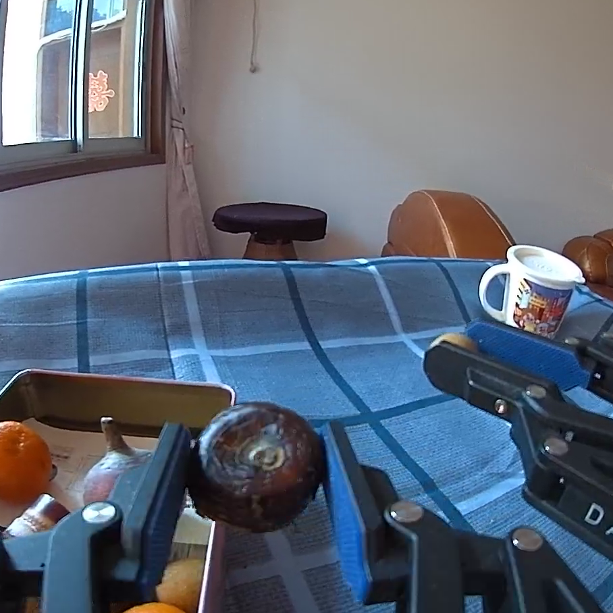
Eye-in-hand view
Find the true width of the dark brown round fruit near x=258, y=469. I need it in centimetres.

I'd put it at 3.4 centimetres.

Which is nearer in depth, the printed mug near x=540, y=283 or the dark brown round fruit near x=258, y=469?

Pretty sure it's the dark brown round fruit.

